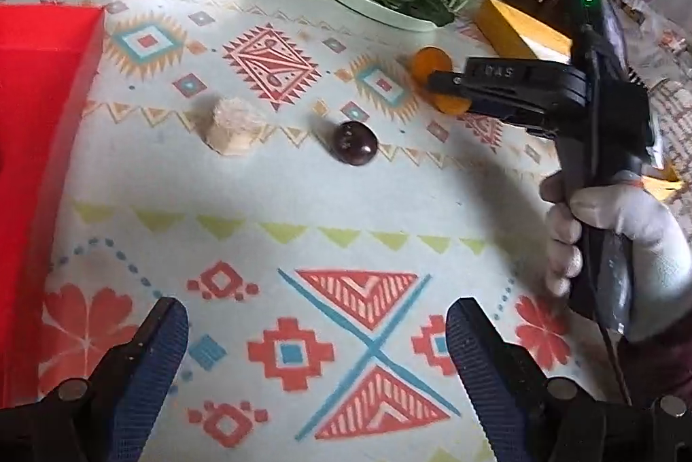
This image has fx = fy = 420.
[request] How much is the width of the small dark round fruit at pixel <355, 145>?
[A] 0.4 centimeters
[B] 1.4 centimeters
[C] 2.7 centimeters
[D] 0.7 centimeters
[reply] C
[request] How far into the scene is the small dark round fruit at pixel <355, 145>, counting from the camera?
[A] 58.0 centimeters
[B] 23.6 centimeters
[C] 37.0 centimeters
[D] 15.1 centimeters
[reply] B
